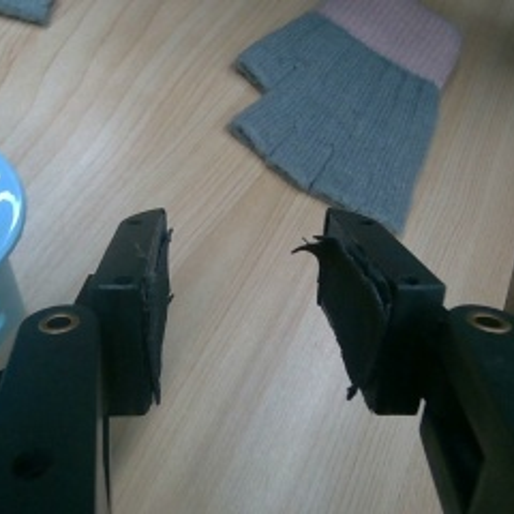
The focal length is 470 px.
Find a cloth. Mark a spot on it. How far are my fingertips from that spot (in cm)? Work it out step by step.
Where the fingertips would meet: at (234, 237), depth ≈ 10.8 cm
Cloth: at (339, 123), depth ≈ 23.6 cm
Forward = object depth − fingertip depth = 23.6 − 10.8 = 12.8 cm
Right of the fingertips ≈ 5.9 cm
Down from the fingertips ≈ -6.4 cm
Total distance = √(forward² + right² + down²) = √(12.8² + 5.9² + (-6.4)²) = 15.5 cm
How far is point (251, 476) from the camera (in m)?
0.163
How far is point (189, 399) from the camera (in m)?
0.170
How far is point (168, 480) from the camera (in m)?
0.157
